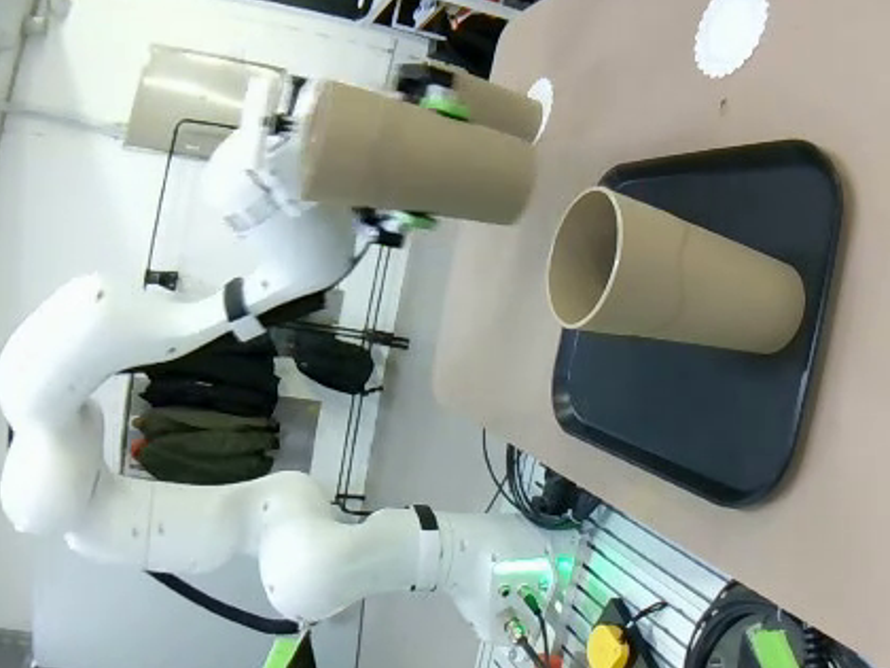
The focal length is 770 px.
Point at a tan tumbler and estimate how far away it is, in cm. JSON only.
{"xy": [634, 270], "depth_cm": 41.4}
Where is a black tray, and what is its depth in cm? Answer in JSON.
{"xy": [708, 418], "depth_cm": 57.0}
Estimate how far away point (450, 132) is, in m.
0.512
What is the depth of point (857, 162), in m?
0.450
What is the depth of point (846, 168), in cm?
45.9
